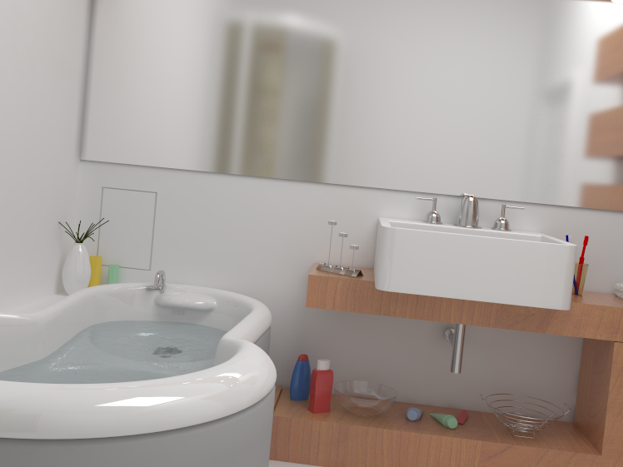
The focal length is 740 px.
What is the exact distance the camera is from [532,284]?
2482mm

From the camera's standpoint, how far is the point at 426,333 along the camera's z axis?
3070 millimetres

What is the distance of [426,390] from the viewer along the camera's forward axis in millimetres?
3088

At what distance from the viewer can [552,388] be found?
305 cm

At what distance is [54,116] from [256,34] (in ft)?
2.85

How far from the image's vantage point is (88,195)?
3.12 metres

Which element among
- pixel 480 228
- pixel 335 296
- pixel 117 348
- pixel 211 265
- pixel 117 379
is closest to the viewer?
pixel 117 379

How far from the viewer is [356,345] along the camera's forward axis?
3.09 m

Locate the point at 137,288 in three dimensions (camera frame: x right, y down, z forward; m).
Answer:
(-0.70, 0.22, 2.96)

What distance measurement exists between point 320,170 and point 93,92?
1.01 metres

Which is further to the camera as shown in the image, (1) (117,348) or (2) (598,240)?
(2) (598,240)

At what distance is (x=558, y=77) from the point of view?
2.94 metres

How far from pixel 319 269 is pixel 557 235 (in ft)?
3.21

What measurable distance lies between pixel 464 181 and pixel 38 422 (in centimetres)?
210

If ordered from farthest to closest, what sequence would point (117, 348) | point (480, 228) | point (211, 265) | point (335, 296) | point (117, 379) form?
point (211, 265), point (480, 228), point (335, 296), point (117, 348), point (117, 379)

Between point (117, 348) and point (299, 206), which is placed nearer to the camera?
point (117, 348)

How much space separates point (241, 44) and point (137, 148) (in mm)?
616

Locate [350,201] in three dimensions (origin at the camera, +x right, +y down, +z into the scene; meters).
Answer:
(0.16, -0.13, 3.05)

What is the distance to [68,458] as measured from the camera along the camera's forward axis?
131 cm

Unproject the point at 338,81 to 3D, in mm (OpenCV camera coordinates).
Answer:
(111, -621, 3003)

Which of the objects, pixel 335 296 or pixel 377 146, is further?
pixel 377 146

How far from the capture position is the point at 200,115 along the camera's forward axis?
305cm

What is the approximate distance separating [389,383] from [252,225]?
0.87 m
